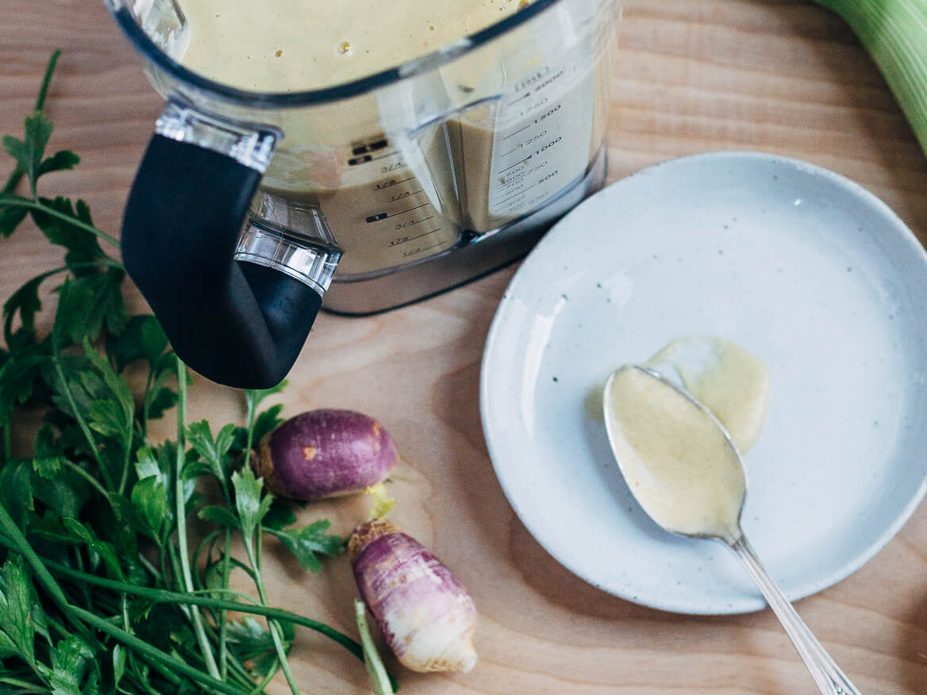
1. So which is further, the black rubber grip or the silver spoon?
silver spoon
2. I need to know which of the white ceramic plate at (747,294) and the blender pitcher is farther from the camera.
white ceramic plate
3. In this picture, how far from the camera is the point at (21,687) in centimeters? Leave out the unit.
54.0
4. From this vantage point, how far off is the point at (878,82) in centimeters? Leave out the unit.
63.0
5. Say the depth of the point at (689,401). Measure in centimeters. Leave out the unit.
58.2
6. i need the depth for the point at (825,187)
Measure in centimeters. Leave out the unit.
60.1
